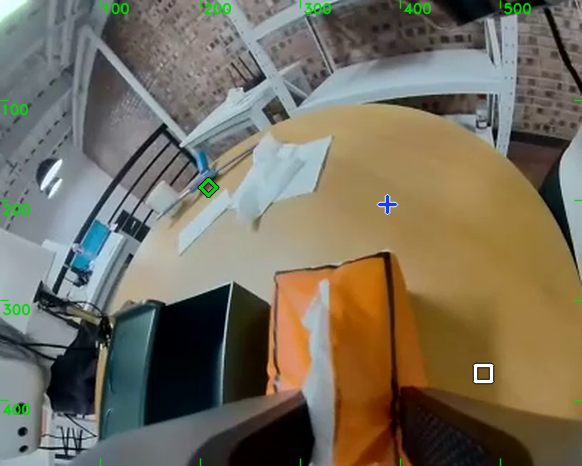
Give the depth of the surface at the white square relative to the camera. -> Approximately 3.5 inches
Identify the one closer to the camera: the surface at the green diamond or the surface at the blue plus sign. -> The surface at the blue plus sign
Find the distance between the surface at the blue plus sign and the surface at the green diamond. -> Approximately 19.1 inches
